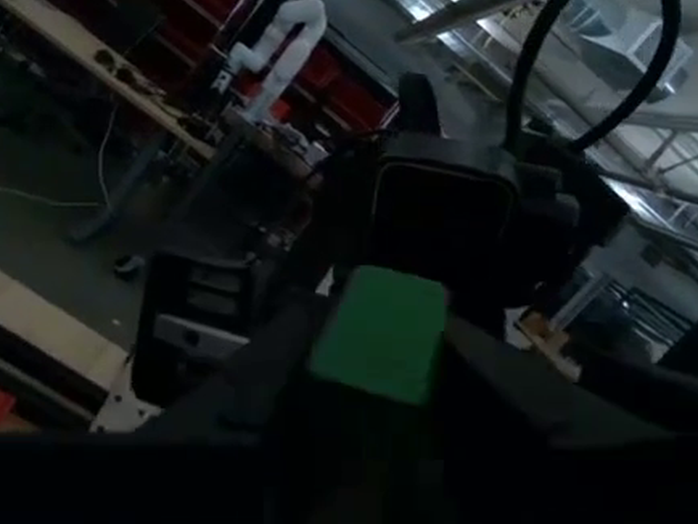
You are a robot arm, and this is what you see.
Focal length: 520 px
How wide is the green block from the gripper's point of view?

approx. 18 mm

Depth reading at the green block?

approx. 84 mm

